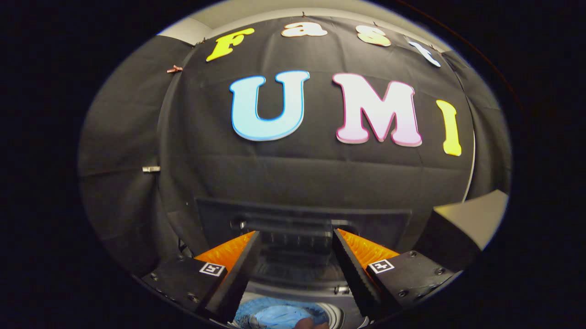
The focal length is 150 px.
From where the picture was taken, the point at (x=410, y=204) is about 47 cm away.
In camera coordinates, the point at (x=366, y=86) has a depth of 43 cm.
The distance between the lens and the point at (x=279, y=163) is 51 cm.
